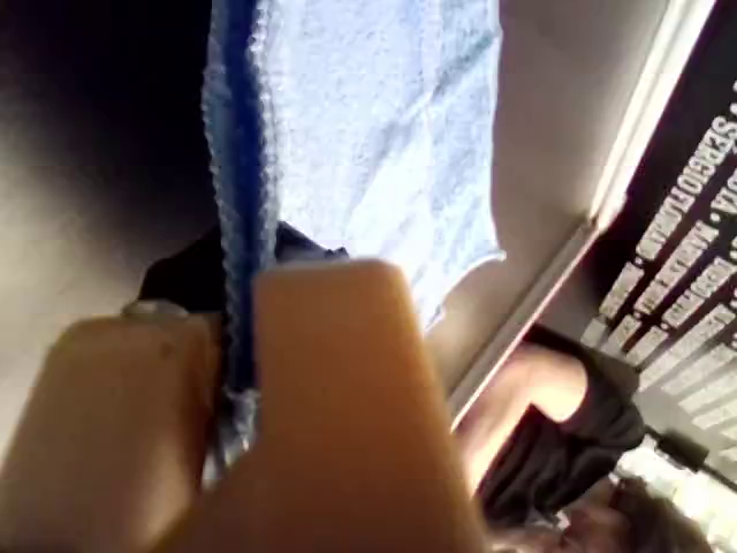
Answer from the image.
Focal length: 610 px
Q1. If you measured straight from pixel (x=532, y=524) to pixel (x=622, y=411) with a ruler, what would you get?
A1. 0.304 metres

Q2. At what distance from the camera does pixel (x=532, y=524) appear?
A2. 1.188 metres

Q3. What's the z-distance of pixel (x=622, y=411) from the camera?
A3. 1.058 metres

